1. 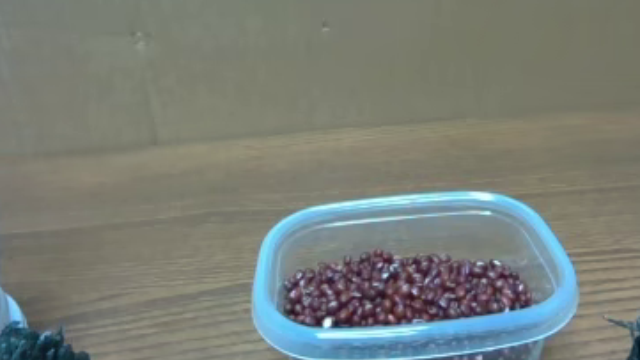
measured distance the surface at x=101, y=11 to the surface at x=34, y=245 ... 9.6 inches
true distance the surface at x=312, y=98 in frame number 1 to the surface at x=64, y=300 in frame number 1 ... 12.5 inches
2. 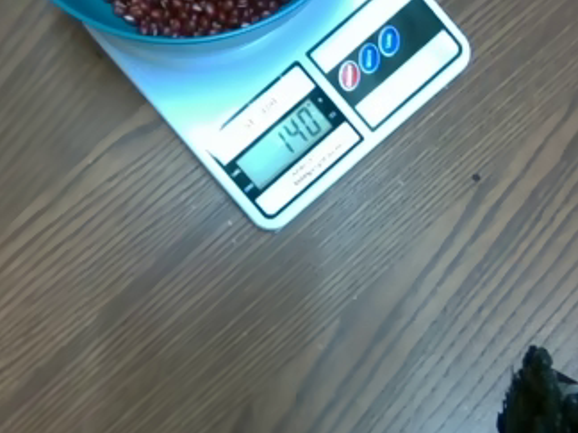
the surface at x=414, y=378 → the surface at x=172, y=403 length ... 5.3 inches
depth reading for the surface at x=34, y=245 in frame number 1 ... 19.1 inches
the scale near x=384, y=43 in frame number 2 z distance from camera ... 12.4 inches
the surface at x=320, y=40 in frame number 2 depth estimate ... 12.2 inches
